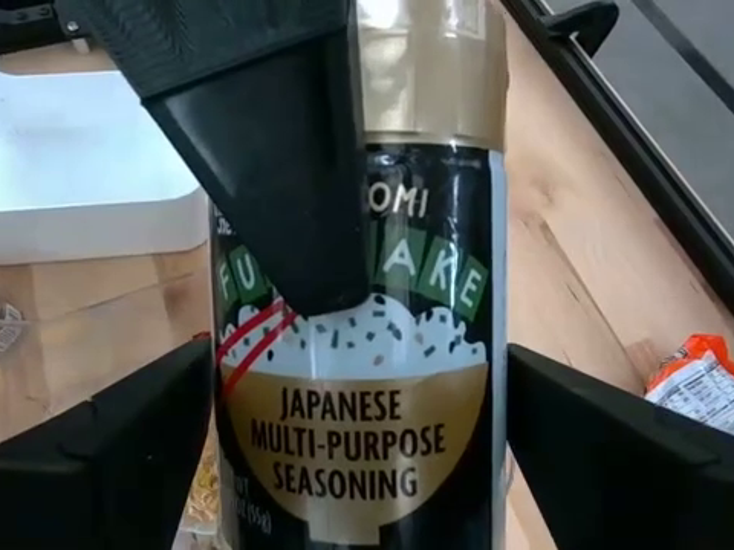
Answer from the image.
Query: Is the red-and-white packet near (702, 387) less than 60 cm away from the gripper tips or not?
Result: Yes.
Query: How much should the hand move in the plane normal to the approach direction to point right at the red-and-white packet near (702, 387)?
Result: Right: 23.9 cm, down: 12.0 cm.
